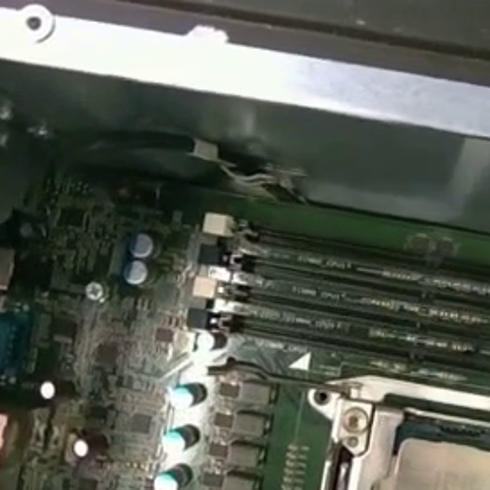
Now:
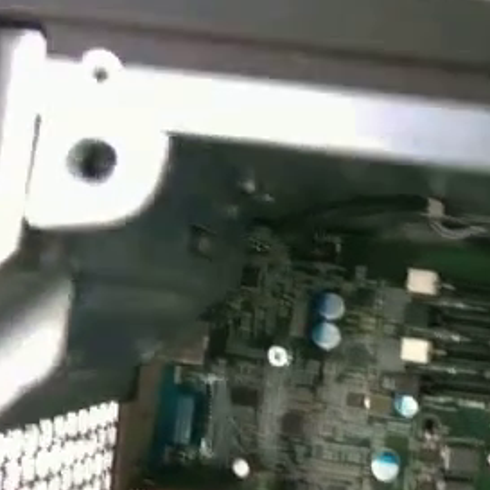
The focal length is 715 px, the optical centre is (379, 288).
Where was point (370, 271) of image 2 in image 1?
[185, 216]
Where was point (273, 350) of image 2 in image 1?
[91, 286]
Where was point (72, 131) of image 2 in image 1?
out of view
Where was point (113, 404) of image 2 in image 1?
out of view
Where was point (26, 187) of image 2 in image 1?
out of view
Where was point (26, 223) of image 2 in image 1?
out of view
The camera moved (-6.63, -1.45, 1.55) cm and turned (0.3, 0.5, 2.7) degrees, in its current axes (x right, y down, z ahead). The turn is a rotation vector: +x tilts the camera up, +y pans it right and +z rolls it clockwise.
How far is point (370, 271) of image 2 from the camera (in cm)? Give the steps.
In image 1: (185, 216)
Lens distortion: small
Corrected for the turn = (185, 216) rotated by (-0.3, -0.5, -2.7) degrees = (175, 229)
Disparity in x = 175 − 370 = -195 px
Pixels from centre = 175 − 379 = -204 px
Depth = (focal length × move right − pixels from centre × move ahead) / disparity = (715 × (-6.63) − (-204) × 1.55) / (-195) = (-4740.45 − (-316.2)) / (-195) = -4424.25 / (-195) = 22.7 cm
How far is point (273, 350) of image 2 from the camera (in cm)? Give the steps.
In image 1: (91, 286)
Lens distortion: small
Corrected for the turn = (91, 286) rotated by (-0.3, -0.5, -2.7) degrees = (84, 304)
Disparity in x = 84 − 273 = -189 px
Pixels from centre = 84 − 379 = -295 px
Depth = (focal length × move right − pixels from centre × move ahead) / disparity = (715 × (-6.63) − (-295) × 1.55) / (-189) = (-4740.45 − (-457.25)) / (-189) = -4283.2 / (-189) = 22.7 cm
